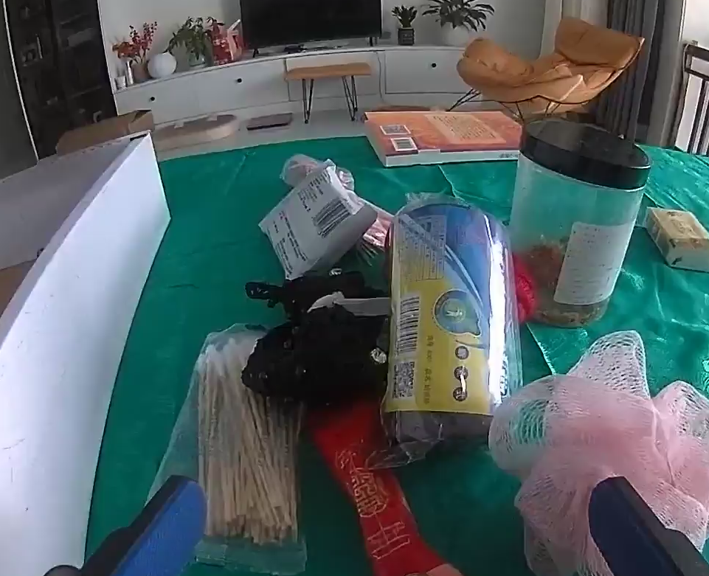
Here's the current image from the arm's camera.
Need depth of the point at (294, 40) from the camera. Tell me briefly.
The camera sees the point at (294, 40) at a depth of 262.5 cm.
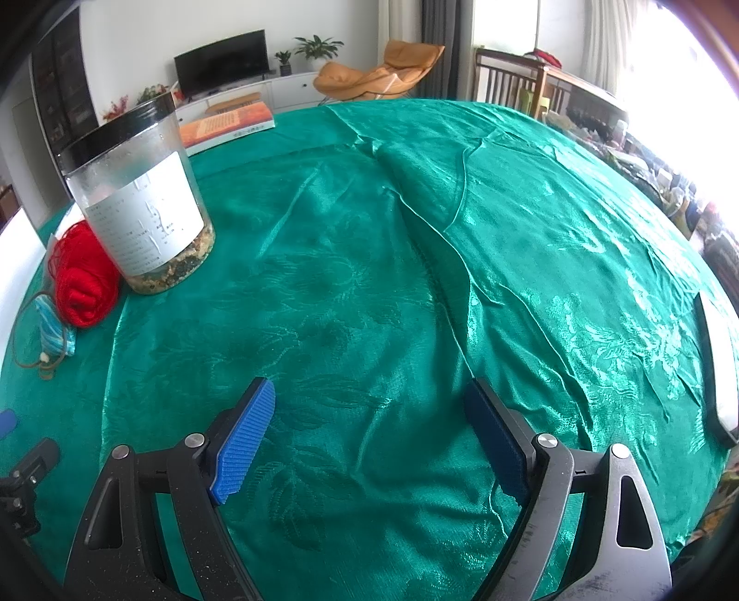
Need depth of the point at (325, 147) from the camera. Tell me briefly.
The camera sees the point at (325, 147) at a depth of 27.4 cm.
